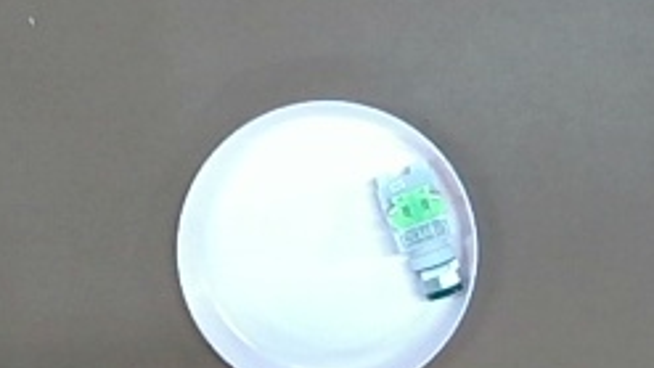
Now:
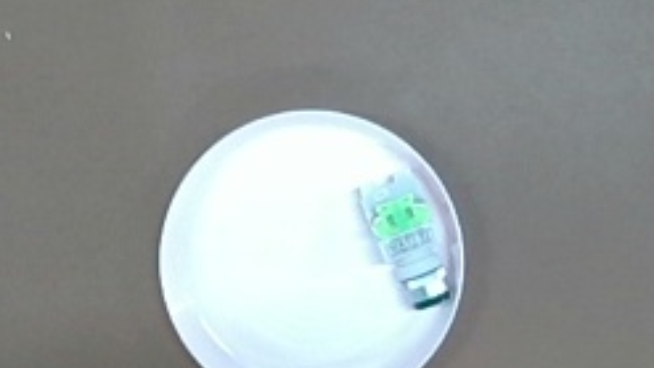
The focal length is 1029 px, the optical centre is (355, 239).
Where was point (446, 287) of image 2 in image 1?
[459, 278]
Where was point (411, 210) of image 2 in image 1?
[427, 202]
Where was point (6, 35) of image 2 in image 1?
[29, 20]
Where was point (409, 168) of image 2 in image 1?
[425, 160]
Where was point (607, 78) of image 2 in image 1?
[623, 75]
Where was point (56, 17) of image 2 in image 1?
[79, 3]
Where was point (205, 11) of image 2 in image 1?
[226, 1]
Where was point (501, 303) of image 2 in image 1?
[513, 295]
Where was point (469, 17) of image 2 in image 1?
[488, 12]
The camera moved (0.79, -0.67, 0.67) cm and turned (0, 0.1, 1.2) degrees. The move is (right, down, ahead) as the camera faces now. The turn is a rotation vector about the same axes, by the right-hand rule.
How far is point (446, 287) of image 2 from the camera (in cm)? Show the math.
Match in image 1: (459, 278)
Lens distortion: small
With the camera's turn undone = (459, 278) rotated by (0, -0.1, -1.2) degrees = (458, 276)
Disparity in x = 458 - 446 = 12 px
Pixels from centre = 458 - 355 = 103 px
Depth = (focal length * move right - pixels from centre * move ahead) / disparity = (1029 * 0.79 - 103 * 0.67) / 12 = (812.91 - 69.01) / 12 = 743.9 / 12 = 62.0 cm
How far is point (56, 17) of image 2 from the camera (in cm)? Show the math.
Match in image 1: (79, 3)
Lens distortion: small
With the camera's turn undone = (79, 3) rotated by (0, -0.1, -1.2) degrees = (72, 9)
Disparity in x = 72 - 56 = 16 px
Pixels from centre = 72 - 355 = -283 px
Depth = (focal length * move right - pixels from centre * move ahead) / disparity = (1029 * 0.79 - (-283) * 0.67) / 16 = (812.91 - (-189.61)) / 16 = 1002.52 / 16 = 62.7 cm
